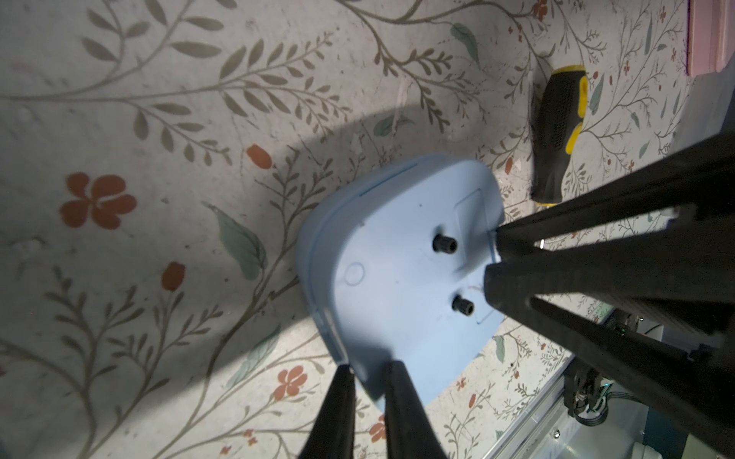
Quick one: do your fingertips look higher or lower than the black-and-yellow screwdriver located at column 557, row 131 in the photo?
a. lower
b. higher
a
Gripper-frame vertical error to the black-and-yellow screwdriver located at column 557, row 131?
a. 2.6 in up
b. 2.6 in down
a
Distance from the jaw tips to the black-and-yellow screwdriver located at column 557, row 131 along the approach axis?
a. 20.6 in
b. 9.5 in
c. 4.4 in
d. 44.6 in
c
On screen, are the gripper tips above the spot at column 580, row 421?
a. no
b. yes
b
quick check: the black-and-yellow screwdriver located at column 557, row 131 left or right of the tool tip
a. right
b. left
a
